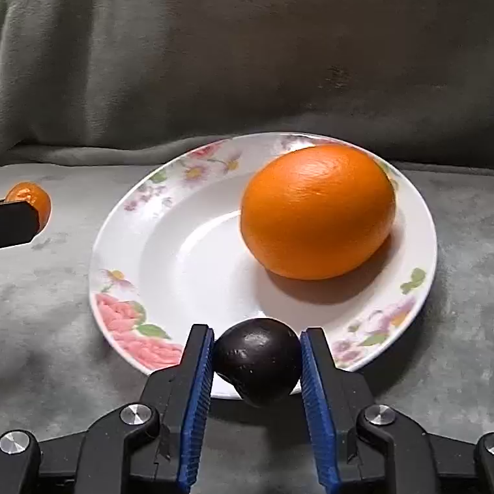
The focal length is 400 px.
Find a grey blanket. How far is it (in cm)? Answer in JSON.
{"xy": [424, 23], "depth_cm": 19.8}
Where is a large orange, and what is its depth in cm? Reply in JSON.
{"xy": [319, 206], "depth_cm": 16.5}
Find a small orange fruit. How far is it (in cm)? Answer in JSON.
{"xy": [26, 191], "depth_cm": 16.2}
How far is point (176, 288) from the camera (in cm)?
21.4
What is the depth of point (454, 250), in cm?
20.5
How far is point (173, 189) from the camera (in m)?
0.248
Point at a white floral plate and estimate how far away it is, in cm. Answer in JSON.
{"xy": [171, 264], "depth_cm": 22.5}
